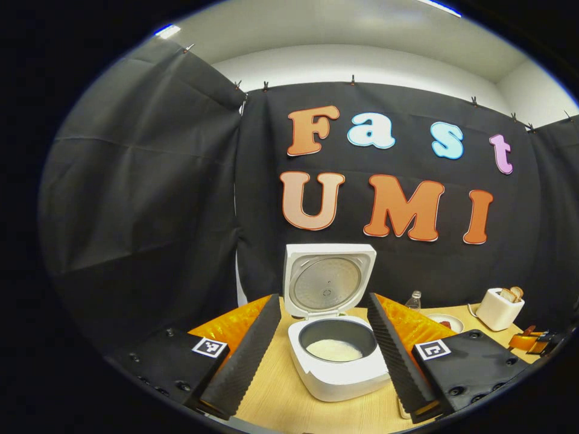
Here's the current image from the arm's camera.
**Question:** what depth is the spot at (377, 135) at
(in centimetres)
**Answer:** 77.2

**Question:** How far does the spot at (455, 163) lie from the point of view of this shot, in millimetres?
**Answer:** 632

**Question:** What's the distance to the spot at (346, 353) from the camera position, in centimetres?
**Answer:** 40.4

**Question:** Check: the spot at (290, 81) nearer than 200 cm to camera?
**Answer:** Yes.

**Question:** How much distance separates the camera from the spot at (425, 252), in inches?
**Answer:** 27.9

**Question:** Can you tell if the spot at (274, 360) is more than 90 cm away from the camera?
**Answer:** No.

